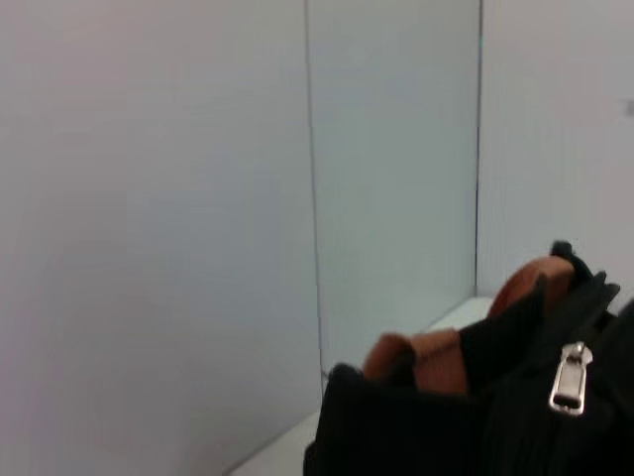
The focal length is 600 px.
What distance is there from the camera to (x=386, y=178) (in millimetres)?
710

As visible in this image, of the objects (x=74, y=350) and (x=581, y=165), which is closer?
(x=74, y=350)

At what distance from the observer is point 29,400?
402 millimetres

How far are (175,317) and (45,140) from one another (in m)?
0.17

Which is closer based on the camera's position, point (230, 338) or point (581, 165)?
point (230, 338)

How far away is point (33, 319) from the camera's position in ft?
1.30

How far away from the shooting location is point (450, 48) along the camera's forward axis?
0.79m

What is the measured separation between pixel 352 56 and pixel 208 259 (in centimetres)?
27.6

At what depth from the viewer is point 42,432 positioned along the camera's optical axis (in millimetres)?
411

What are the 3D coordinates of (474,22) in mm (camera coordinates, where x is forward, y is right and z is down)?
(835, 224, -300)

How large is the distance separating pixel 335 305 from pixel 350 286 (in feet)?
0.10

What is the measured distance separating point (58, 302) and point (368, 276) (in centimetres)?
37.4

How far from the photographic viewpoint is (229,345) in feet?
1.77

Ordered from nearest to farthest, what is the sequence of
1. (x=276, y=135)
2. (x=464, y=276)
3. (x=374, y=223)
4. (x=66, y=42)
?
(x=66, y=42), (x=276, y=135), (x=374, y=223), (x=464, y=276)

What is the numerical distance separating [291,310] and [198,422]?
140 millimetres

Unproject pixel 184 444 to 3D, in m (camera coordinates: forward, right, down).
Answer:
(0.513, -0.106, 0.172)

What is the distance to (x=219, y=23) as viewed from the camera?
0.49 meters

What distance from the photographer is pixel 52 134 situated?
39.4cm

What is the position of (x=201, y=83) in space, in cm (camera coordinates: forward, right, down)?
(48.4, -8.7, -12.5)

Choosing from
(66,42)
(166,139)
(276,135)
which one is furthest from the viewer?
(276,135)

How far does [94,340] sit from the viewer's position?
1.424 feet

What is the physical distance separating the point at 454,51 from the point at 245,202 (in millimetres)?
426

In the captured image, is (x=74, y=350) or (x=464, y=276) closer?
(x=74, y=350)
